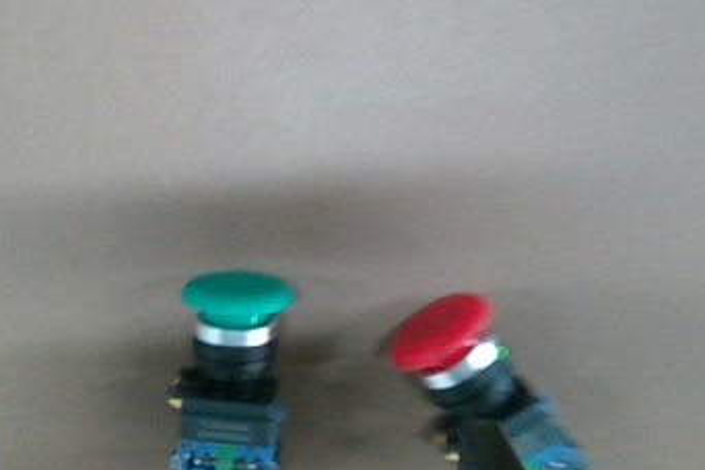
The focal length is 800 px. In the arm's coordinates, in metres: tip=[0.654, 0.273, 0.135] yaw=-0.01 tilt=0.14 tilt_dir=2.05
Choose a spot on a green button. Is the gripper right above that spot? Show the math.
Green button: pixel (236, 301)
Going straight down, the gripper lands at: (273, 325)
Error right in the picture ≈ -0.011 m
Error up in the picture ≈ 0.010 m
Picture right, in the arm's axes = (cos(yaw), sin(yaw)) = (cos(-0.01), sin(-0.01)) = (1.000, -0.010)
Picture up, in the arm's axes = (-sin(yaw), cos(yaw)) = (0.010, 1.000)
Move = error right · picture right + error up · picture up = -0.011 · (1.000, -0.010) + 0.010 · (0.010, 1.000) = (-0.011, 0.010) m
New position = tip + move = (0.654, 0.273) + (-0.011, 0.010) = (0.643, 0.283) m
Distance to move = √((-0.011)² + 0.010²) = 0.015 m
Lined up (within 0.02 m)? 0.015 < 0.02, so yes
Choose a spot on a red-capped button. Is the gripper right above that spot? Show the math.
Red-capped button: pixel (448, 328)
Going straight down, the gripper lands at: (273, 325)
Error right in the picture ≈ 0.060 m
Error up in the picture ≈ 0.000 m
Picture right, in the arm's axes = (cos(yaw), sin(yaw)) = (cos(-0.01), sin(-0.01)) = (1.000, -0.010)
Picture up, in the arm's axes = (-sin(yaw), cos(yaw)) = (0.010, 1.000)
Move = error right · picture right + error up · picture up = 0.060 · (1.000, -0.010) + 0.000 · (0.010, 1.000) = (0.060, -0.001) m
New position = tip + move = (0.654, 0.273) + (0.060, -0.001) = (0.714, 0.272) m
Distance to move = √(0.060² + (-0.001)²) = 0.060 m
Lined up (within 0.02 m)? 0.060 ≥ 0.02, so no
